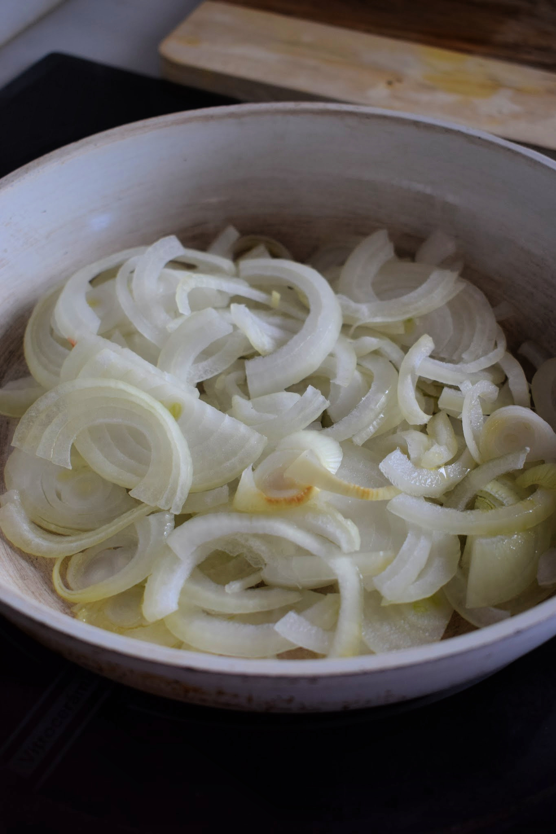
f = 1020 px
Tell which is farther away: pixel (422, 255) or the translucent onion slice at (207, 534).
My answer is pixel (422, 255).
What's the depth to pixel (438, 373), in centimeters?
Close to 41.1 centimeters.
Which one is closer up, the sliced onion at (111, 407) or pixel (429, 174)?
Closer: the sliced onion at (111, 407)
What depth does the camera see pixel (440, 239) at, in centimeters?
That's 46.2 centimeters.
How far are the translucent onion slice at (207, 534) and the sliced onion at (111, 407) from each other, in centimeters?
roughly 6.0 centimeters
